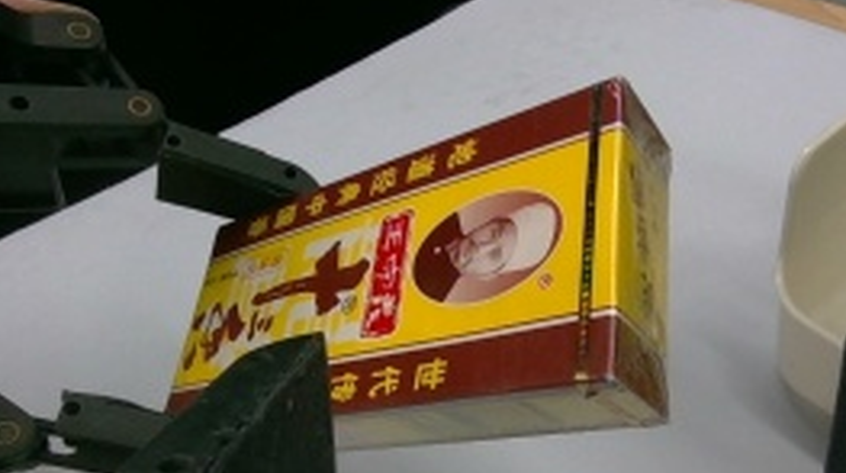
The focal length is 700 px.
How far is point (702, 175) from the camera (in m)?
0.354
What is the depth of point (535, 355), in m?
0.112
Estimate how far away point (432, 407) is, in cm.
12.1
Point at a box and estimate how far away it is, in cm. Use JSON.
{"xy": [471, 262], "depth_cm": 12.7}
